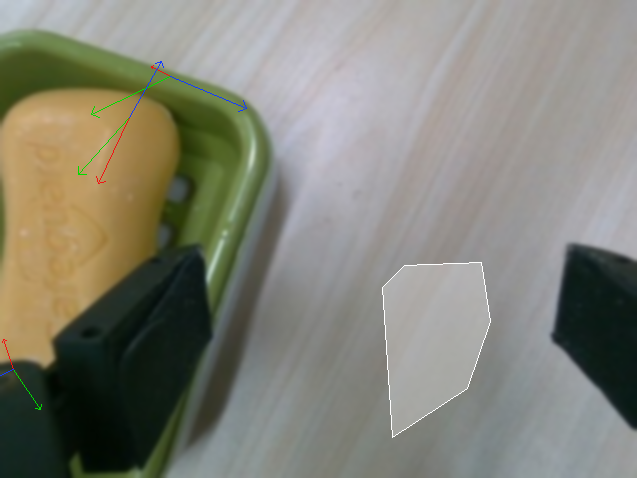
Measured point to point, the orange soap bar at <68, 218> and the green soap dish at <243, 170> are 4.8 cm apart.
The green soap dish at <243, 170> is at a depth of 12.7 cm.
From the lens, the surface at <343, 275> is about 16.0 cm away.
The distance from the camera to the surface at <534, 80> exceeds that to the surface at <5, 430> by 11.4 cm.
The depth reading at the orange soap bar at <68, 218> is 11.7 cm.
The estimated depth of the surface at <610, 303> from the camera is 7.7 cm.
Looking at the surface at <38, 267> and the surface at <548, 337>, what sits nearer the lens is the surface at <38, 267>.
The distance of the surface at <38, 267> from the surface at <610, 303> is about 13.3 cm.
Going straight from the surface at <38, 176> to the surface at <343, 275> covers 9.8 cm.
